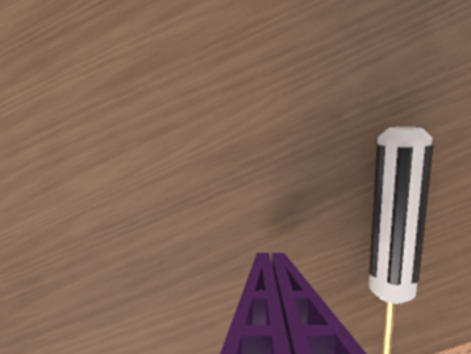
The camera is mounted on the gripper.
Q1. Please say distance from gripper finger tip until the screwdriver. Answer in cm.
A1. 4.7 cm

